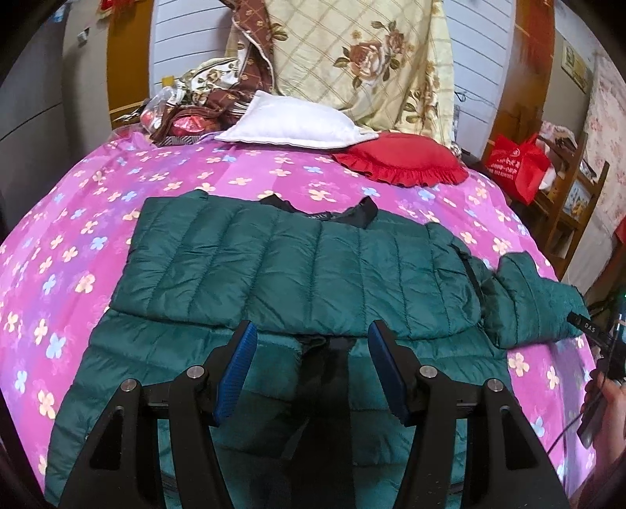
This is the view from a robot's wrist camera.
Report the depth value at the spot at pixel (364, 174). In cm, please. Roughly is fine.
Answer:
Roughly 53 cm
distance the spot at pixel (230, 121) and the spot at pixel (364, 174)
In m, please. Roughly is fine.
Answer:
Roughly 0.55 m
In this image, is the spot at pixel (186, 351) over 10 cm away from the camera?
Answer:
Yep
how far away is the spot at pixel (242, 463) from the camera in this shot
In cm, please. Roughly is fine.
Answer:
Roughly 12 cm
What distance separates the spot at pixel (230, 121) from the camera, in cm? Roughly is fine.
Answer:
Roughly 73 cm
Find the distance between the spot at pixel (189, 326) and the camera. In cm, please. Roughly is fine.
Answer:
Roughly 19 cm
